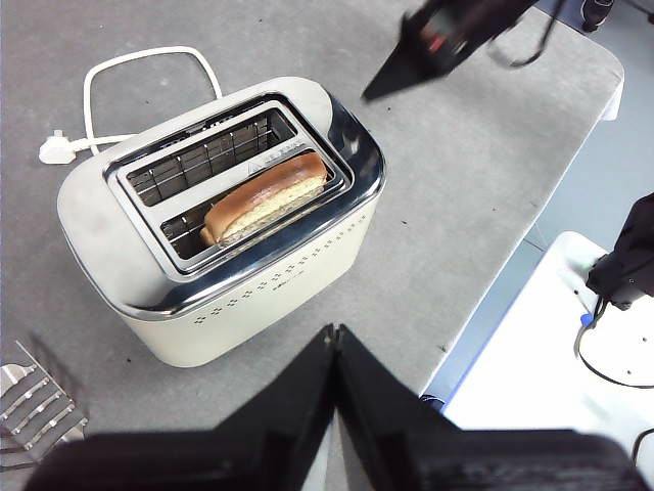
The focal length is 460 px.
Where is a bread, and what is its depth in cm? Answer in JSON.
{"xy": [296, 179], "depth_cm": 33.9}
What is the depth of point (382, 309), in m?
0.528
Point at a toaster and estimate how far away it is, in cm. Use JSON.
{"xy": [135, 204], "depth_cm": 34.6}
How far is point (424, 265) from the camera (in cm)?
55.9
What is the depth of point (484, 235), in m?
0.588
